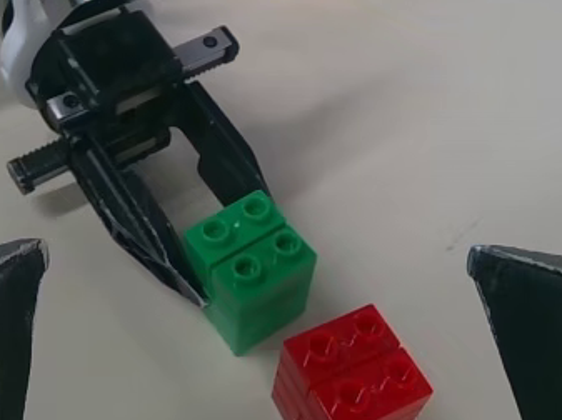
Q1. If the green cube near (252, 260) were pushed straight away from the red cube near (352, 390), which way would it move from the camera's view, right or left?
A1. left

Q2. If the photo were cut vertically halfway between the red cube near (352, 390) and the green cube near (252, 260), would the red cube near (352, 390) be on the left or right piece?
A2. right

